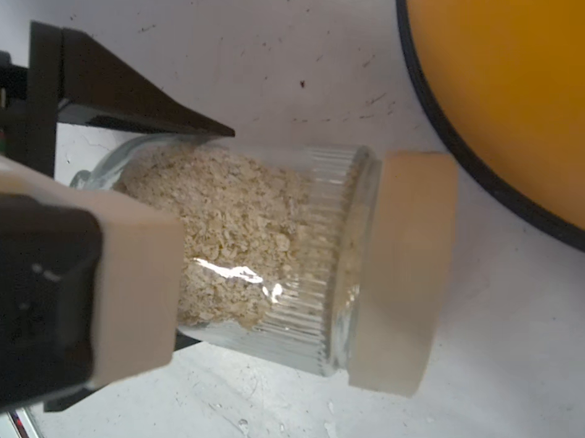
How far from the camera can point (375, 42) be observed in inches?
7.99

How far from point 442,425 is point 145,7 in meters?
0.248

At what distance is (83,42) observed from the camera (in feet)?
0.415

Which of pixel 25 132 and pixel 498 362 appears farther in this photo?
pixel 498 362

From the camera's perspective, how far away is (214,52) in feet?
0.732

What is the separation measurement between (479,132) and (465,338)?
7.8cm

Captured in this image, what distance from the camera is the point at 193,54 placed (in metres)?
0.226

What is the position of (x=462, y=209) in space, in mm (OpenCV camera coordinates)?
(67, -2, 192)

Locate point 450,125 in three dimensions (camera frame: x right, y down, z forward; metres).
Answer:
(0.059, -0.033, 0.187)

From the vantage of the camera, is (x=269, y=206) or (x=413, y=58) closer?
(x=269, y=206)

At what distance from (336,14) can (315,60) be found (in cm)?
1.9

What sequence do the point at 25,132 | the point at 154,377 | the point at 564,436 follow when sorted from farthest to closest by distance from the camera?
the point at 154,377 → the point at 564,436 → the point at 25,132

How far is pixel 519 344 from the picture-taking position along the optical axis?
0.186m

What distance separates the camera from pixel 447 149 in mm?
194

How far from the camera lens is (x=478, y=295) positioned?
0.623 ft

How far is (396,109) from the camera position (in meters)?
0.200

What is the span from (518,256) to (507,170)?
35mm
